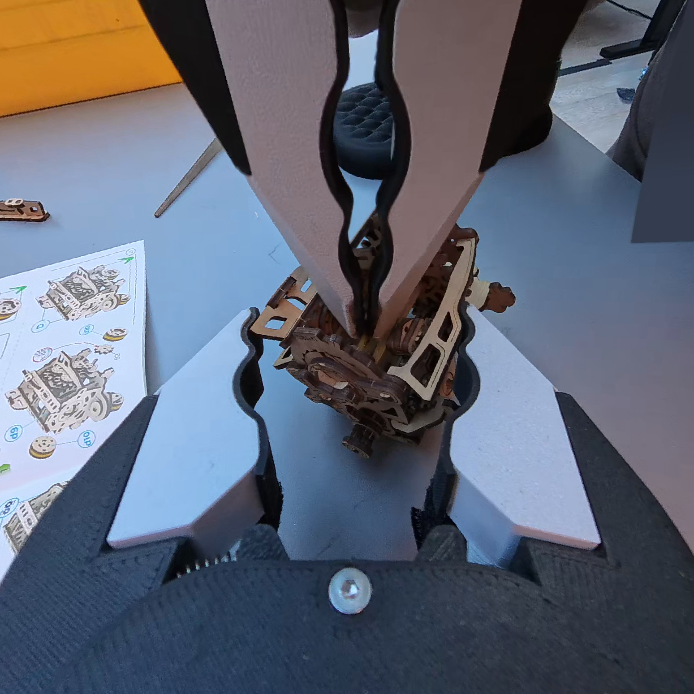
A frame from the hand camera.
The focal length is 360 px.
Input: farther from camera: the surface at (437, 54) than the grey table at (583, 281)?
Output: no
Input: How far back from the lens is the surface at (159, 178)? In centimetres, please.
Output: I'd say 29.7 centimetres.
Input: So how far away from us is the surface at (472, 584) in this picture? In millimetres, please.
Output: Maybe 51 millimetres.
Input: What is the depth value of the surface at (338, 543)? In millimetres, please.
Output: Depth: 148 millimetres.
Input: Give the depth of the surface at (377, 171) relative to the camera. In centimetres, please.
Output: Around 26.8 centimetres.
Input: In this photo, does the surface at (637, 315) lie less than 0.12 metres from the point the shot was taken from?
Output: no
